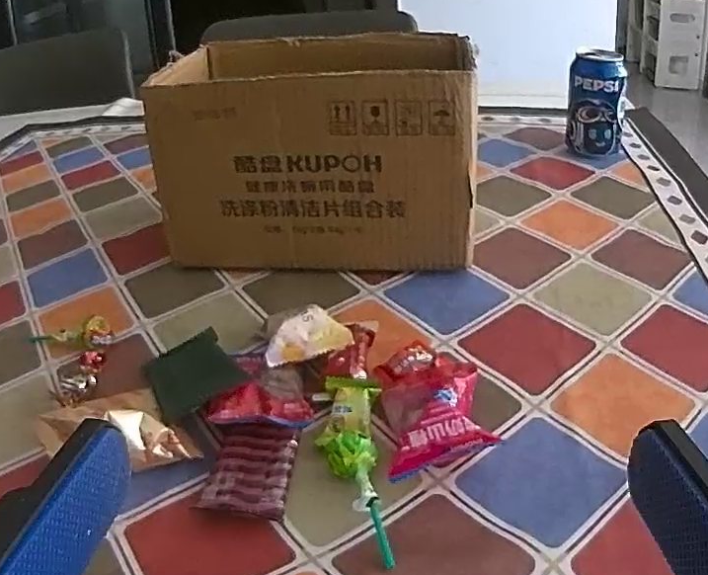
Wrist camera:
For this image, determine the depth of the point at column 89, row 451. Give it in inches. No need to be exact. About 4 inches
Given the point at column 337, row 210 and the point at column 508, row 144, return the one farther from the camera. The point at column 508, row 144
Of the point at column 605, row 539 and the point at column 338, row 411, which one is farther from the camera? The point at column 338, row 411
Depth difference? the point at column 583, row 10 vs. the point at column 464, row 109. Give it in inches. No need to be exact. About 42 inches
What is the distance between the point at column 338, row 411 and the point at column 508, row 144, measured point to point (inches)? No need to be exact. About 17 inches
